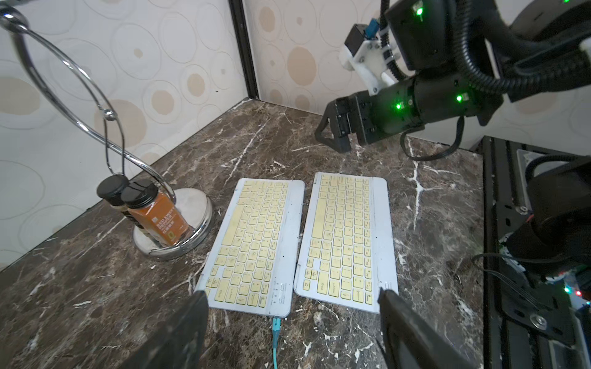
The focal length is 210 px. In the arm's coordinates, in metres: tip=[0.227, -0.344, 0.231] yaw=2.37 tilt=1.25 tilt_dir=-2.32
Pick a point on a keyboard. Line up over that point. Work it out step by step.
Keyboard: pixel (245, 282)
Going straight down, the gripper lands at: (306, 365)
Offset right in the image ≈ -0.090 m
Offset up in the image ≈ 0.094 m
Image right, in the arm's axes = (cos(yaw), sin(yaw)) = (cos(2.37), sin(2.37)) = (-0.717, 0.697)
Image up, in the arm's axes = (-sin(yaw), cos(yaw)) = (-0.697, -0.717)
Move = offset right * image right + offset up * image up = -0.090 * (-0.717, 0.697) + 0.094 * (-0.697, -0.717) = (-0.001, -0.130) m
Goal = tip + move = (0.227, -0.344) + (-0.001, -0.130) = (0.226, -0.474) m
Length of the move = sqrt((-0.001)^2 + (-0.130)^2) = 0.130 m
Lined up already (within 0.02 m)? 0.130 >= 0.02, so no
